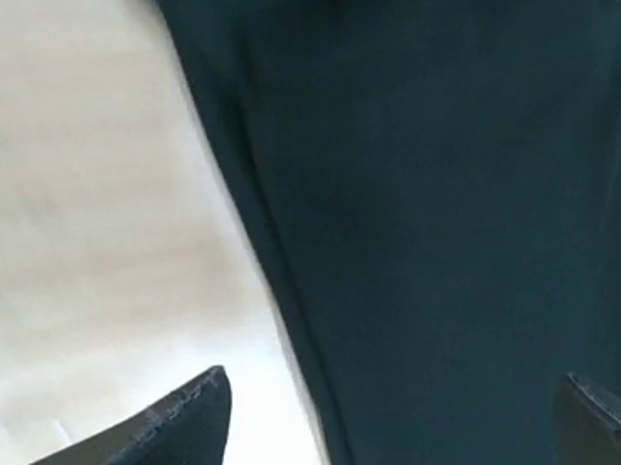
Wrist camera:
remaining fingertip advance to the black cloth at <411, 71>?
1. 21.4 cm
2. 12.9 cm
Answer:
2
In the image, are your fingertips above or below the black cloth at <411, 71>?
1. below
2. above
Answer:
1
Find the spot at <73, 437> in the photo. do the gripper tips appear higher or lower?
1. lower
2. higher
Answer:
2
